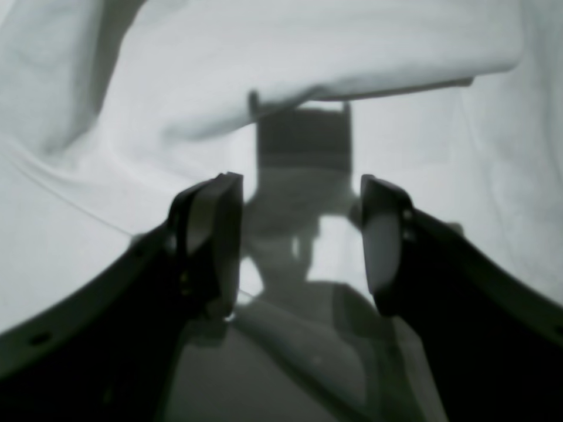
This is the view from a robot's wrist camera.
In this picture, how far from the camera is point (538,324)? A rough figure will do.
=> Approx. 5 cm
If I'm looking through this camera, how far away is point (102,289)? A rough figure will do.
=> Approx. 7 cm
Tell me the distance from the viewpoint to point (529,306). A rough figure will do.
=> Approx. 6 cm
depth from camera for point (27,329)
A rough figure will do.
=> Approx. 6 cm
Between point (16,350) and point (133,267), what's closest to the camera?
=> Point (16,350)
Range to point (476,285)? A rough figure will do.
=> Approx. 6 cm
